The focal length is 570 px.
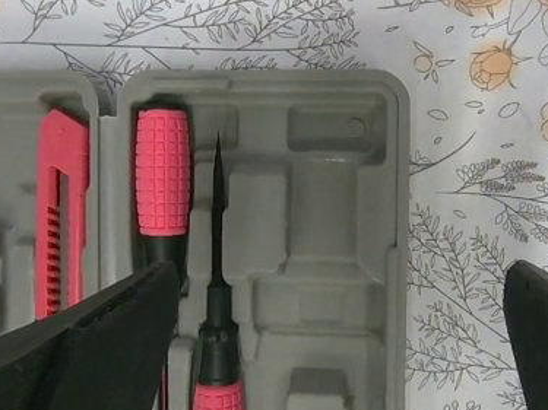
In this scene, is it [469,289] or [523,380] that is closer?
[523,380]

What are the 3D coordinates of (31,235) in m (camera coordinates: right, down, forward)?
(-0.110, 0.014, 0.276)

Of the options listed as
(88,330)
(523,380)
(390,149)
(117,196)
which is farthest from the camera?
(117,196)

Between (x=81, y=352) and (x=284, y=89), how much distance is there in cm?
15.8

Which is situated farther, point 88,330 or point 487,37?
point 487,37

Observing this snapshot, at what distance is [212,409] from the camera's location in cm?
24.4

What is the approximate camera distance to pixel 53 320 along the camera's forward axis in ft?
0.352

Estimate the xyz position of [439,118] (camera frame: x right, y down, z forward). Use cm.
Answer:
(7.3, -3.8, 24.5)

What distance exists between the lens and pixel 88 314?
4.28 inches

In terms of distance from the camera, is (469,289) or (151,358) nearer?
(151,358)

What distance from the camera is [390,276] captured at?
229 mm

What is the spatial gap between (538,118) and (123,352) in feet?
0.654

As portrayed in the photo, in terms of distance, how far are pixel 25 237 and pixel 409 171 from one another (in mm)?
177

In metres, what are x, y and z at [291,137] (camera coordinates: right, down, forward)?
(0.008, -0.029, 0.248)

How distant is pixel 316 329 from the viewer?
0.248 m

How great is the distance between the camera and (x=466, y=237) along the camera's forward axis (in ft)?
0.804

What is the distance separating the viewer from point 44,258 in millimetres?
263

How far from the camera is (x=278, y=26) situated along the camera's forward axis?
257 millimetres

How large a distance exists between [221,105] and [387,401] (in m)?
0.142

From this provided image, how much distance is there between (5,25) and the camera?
0.282 m

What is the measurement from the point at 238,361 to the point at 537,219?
0.144 metres

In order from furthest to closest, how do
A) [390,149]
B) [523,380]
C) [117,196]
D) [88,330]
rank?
[117,196] → [390,149] → [523,380] → [88,330]

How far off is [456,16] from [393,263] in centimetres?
11.2
